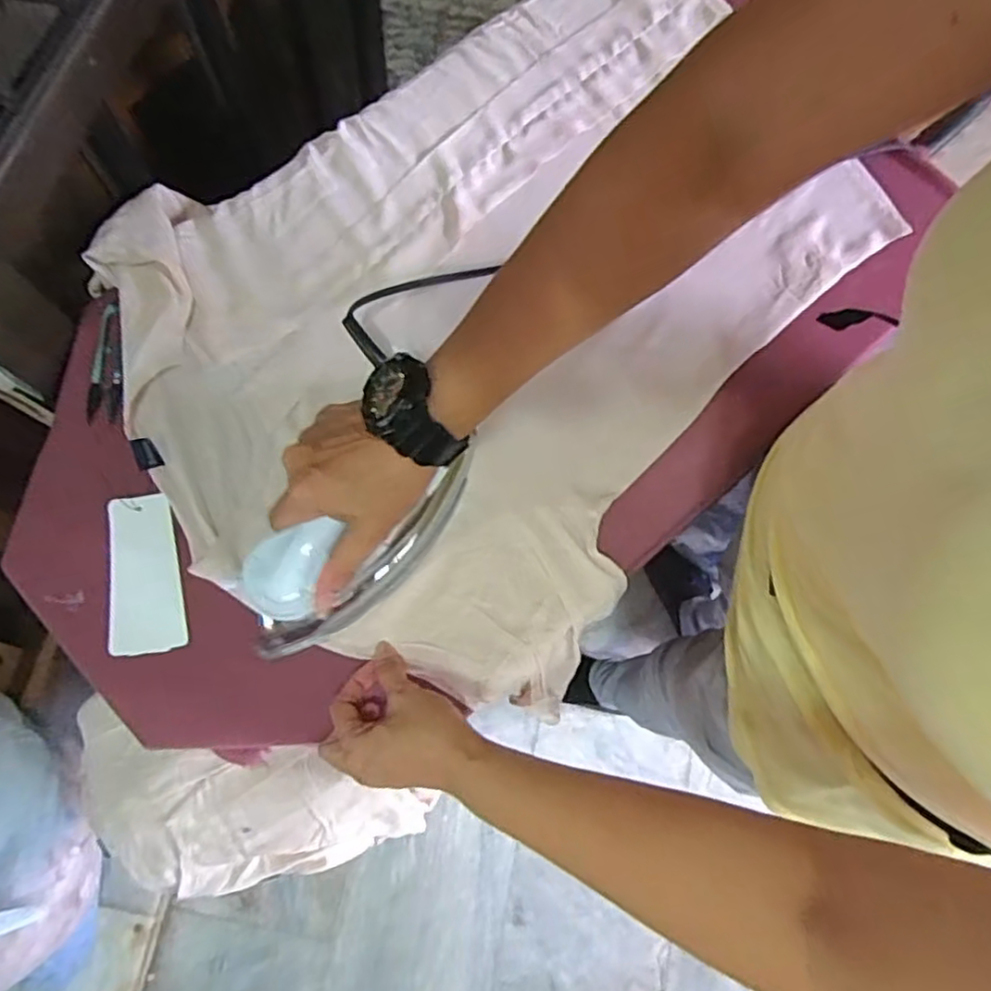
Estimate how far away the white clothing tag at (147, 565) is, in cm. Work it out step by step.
Edges: (131, 498), (149, 654)
Physical span ~ 12.3 cm
Span in the image = sqrt((149 - 131)**2 + (654 - 498)**2) = 157 px
Focal length ~ 660 px
Distance from the camera = focal length * physical span / span in the image = 660 * 12.3 / 157 = 51.7 cm
